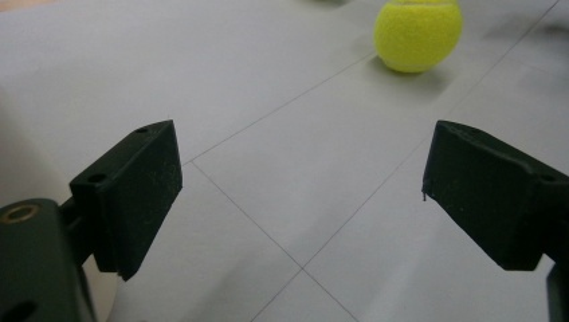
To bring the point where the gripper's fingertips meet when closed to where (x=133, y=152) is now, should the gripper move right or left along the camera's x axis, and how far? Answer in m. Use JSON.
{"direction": "left", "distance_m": 0.043}

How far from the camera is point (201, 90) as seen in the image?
0.737 ft

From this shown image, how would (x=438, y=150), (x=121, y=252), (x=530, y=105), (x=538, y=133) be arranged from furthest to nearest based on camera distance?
1. (x=530, y=105)
2. (x=538, y=133)
3. (x=438, y=150)
4. (x=121, y=252)

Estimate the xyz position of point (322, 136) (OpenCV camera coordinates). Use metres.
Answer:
(0.026, -0.017, 0.197)

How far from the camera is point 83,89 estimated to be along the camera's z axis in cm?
21.8

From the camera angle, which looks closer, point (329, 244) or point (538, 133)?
point (329, 244)

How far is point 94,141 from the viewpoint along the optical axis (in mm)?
182

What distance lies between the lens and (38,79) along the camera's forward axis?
222 millimetres

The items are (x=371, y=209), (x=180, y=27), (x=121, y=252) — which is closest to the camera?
(x=121, y=252)

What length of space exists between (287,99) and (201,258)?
0.436ft

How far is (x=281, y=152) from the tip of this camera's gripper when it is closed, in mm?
78

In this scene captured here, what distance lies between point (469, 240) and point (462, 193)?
0.287 ft

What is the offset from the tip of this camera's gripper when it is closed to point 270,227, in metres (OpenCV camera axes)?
(-0.012, 0.039, 0.041)

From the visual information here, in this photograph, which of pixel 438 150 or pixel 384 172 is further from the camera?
pixel 384 172

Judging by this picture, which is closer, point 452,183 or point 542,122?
point 452,183

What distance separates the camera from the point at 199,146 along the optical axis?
18.4 cm

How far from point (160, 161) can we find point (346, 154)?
12.7cm

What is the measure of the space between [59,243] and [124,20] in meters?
0.317

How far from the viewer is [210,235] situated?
5.67 inches

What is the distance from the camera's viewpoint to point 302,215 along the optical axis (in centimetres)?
15.5

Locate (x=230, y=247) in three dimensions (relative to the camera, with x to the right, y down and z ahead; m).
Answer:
(-0.026, 0.042, 0.140)

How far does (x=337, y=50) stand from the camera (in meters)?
0.279

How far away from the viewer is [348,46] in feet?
0.938

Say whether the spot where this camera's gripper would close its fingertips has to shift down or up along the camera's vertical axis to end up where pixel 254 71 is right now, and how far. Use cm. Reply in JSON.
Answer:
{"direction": "up", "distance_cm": 7.1}

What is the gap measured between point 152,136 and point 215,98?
0.142m

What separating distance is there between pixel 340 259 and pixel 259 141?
0.295 ft

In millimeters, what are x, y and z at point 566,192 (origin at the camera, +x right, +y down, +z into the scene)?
(60, 7, 61)
